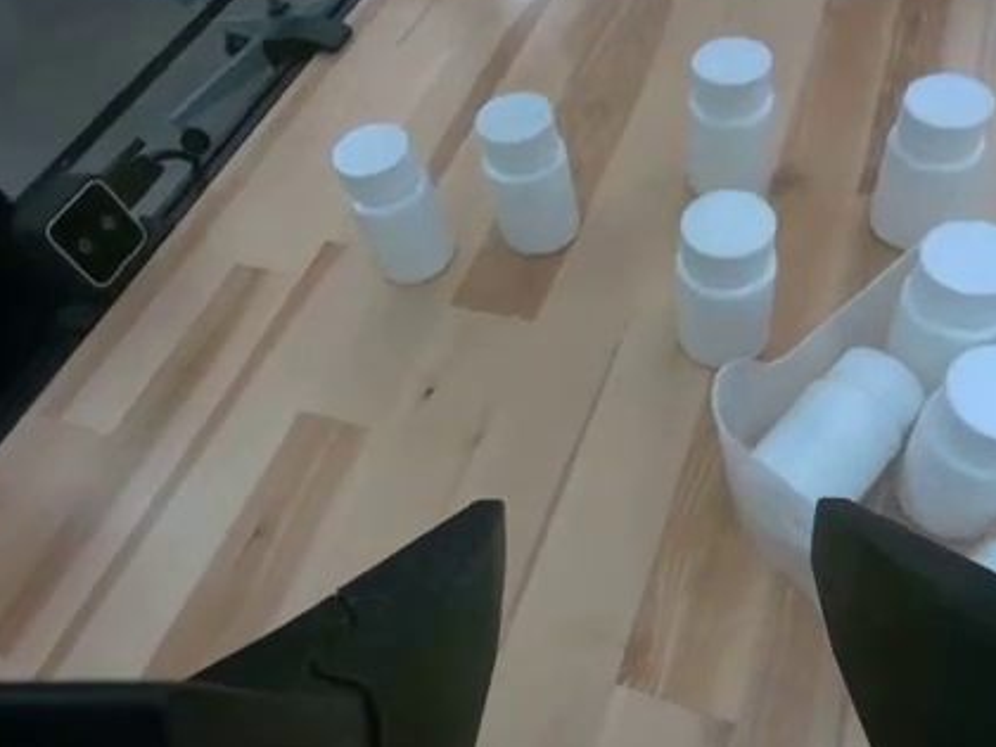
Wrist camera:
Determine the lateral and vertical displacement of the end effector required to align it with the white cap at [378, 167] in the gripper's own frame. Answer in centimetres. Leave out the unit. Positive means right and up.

(-10.3, 3.1)

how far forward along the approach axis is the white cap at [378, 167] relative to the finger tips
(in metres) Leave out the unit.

0.253

